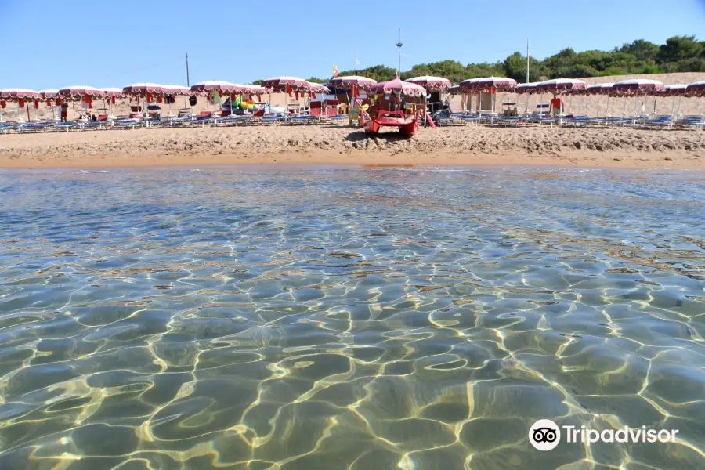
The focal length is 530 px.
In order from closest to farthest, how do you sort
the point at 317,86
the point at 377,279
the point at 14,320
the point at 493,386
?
the point at 493,386 → the point at 14,320 → the point at 377,279 → the point at 317,86

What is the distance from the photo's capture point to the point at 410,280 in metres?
4.49

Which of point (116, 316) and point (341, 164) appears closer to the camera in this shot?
point (116, 316)

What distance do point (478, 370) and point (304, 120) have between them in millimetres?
20502

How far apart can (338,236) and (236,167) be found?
952cm

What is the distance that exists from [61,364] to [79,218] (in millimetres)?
4981

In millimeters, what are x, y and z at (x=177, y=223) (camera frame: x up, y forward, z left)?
(149, 7000, 2294)

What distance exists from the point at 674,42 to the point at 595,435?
2420 inches

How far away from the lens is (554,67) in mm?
53531

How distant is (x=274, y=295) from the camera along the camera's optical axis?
13.5 feet

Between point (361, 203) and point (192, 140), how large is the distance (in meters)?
11.2

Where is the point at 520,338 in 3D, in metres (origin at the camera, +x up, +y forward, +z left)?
(-0.64, 3.31, -1.04)

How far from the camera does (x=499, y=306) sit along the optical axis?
3.84 metres

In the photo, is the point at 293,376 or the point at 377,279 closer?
the point at 293,376

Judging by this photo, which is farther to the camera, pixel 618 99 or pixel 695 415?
pixel 618 99

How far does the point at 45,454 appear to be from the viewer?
7.42ft

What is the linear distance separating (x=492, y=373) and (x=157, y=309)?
7.81 feet

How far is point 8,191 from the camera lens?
1077 centimetres

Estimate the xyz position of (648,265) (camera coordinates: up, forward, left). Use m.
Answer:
(-0.27, 4.82, -2.67)

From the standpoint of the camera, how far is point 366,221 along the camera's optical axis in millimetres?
7039

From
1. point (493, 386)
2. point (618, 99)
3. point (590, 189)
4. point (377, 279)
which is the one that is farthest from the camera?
point (618, 99)

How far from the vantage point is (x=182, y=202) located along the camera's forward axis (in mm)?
8828

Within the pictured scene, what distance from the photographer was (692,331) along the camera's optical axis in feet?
11.1
